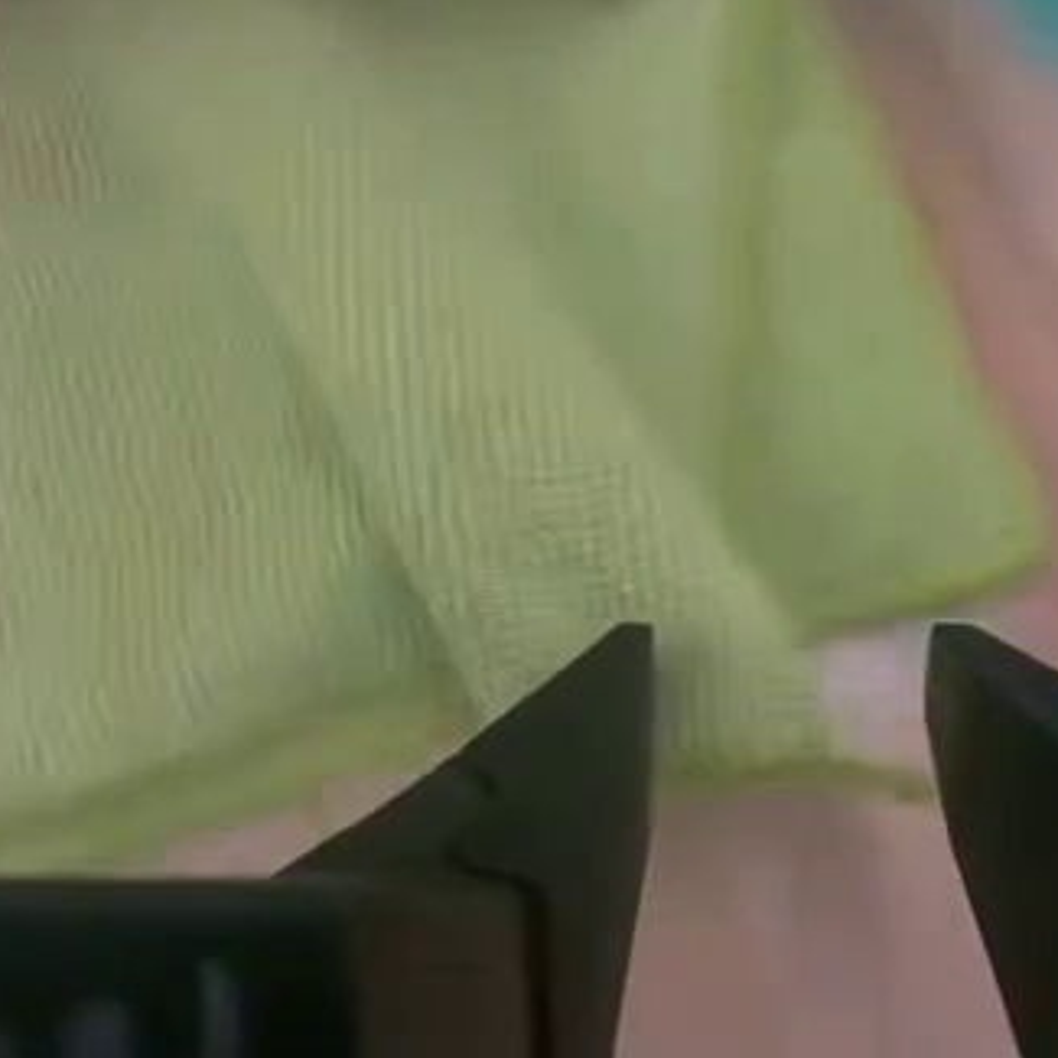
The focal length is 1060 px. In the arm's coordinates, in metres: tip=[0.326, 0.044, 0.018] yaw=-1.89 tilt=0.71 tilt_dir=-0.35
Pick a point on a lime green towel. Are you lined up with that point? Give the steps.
Lime green towel: pixel (301, 327)
Spot straight below the gripper: (772, 691)
Error right in the picture ≈ -0.062 m
Error up in the picture ≈ 0.048 m
Picture right, in the arm's axes = (cos(yaw), sin(yaw)) = (cos(-1.89), sin(-1.89)) = (-0.314, -0.949)
Picture up, in the arm's axes = (-sin(yaw), cos(yaw)) = (0.949, -0.314)
Move = error right × picture right + error up × picture up = -0.062 × (-0.314, -0.949) + 0.048 × (0.949, -0.314) = (0.065, 0.044) m
Goal = tip + move = (0.326, 0.044) + (0.065, 0.044) = (0.391, 0.088) m
Length of the move = √(0.065² + 0.044²) = 0.078 m
Lined up (within 0.02 m)? 0.078 ≥ 0.02, so no
